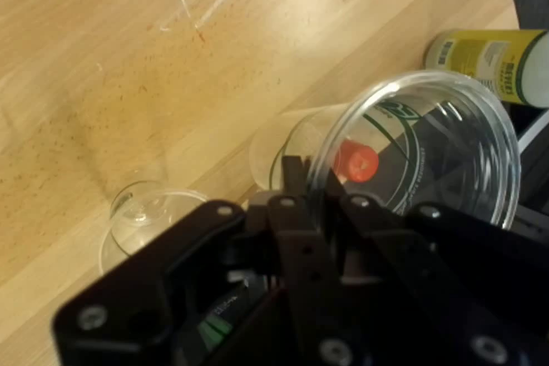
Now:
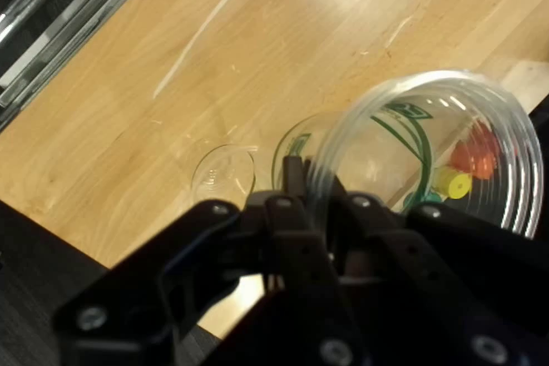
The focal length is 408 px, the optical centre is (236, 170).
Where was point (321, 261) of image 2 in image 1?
on the gripper
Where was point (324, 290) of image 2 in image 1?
on the gripper
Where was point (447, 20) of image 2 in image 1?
[283, 6]
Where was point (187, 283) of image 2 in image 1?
on the gripper
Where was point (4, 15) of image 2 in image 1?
out of view
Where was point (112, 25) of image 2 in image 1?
out of view
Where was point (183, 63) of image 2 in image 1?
out of view
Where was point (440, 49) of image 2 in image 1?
[274, 41]
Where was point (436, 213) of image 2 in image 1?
on the gripper
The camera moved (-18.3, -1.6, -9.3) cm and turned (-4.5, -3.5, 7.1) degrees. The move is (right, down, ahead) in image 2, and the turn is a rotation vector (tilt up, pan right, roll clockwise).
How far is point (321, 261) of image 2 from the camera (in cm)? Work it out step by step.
Match in image 1: it moves with the camera, so can't triangulate
Depth by eye ≈ 9.2 cm
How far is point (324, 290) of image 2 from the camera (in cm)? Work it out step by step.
Match in image 1: it moves with the camera, so can't triangulate
Depth by eye ≈ 8.2 cm
